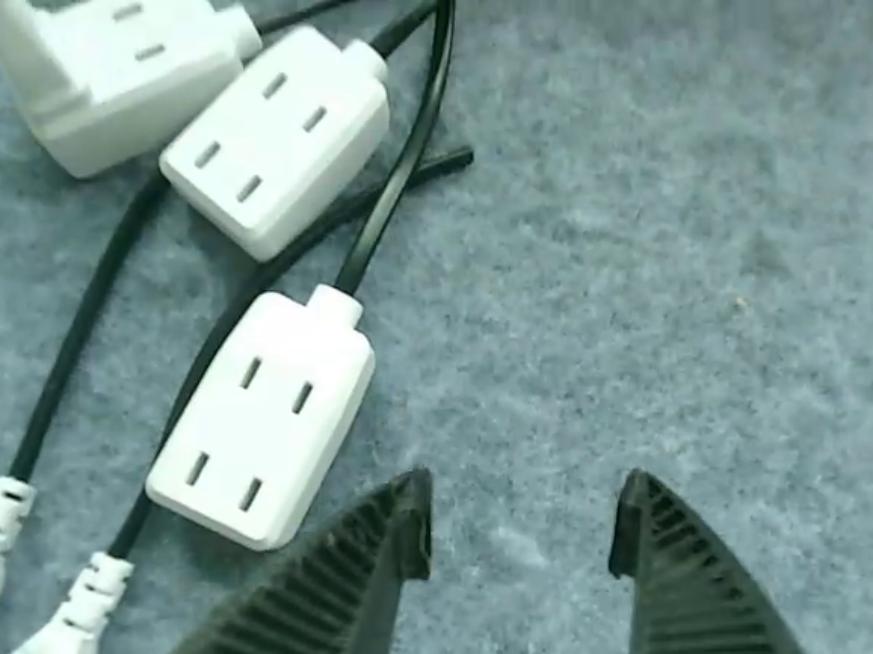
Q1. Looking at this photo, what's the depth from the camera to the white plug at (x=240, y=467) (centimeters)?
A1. 13.8

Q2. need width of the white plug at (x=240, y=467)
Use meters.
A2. 0.031

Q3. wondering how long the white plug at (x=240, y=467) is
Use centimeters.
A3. 5.7

